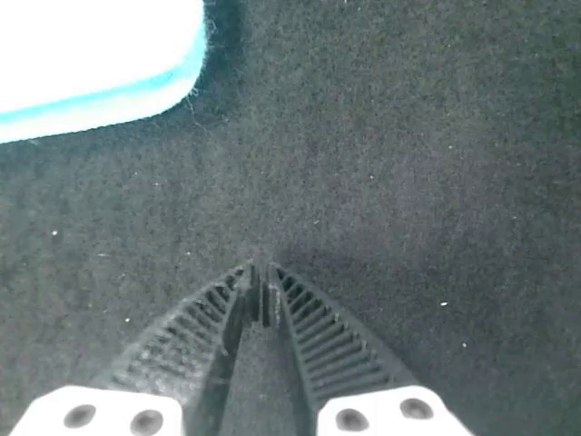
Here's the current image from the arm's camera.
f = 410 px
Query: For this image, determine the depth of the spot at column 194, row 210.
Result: 15cm or so.
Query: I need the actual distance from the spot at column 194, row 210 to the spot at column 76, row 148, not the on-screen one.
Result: Approximately 5cm.
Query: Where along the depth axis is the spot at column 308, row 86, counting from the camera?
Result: About 15cm from the camera.
